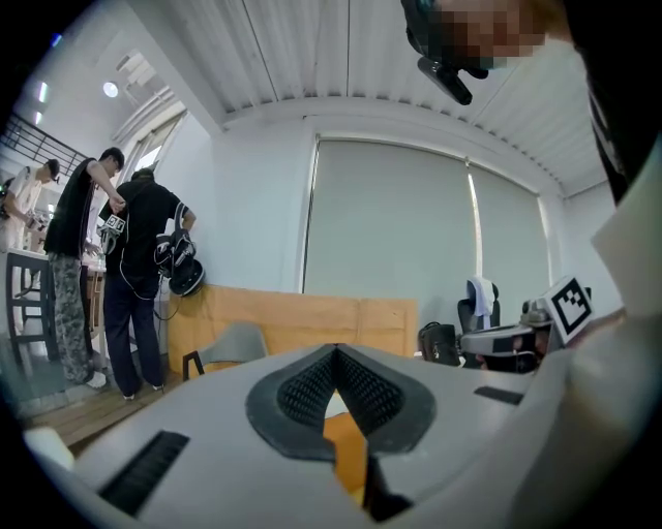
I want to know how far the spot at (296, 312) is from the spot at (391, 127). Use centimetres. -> About 192.3 centimetres.
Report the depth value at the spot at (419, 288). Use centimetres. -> Somewhere near 123.5 centimetres.
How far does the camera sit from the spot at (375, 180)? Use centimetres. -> 134.1 centimetres or so.
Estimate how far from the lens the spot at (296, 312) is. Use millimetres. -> The spot at (296, 312) sits about 977 millimetres away.
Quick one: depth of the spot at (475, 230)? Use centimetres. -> Maybe 127.9 centimetres.
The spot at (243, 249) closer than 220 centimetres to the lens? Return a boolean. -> True
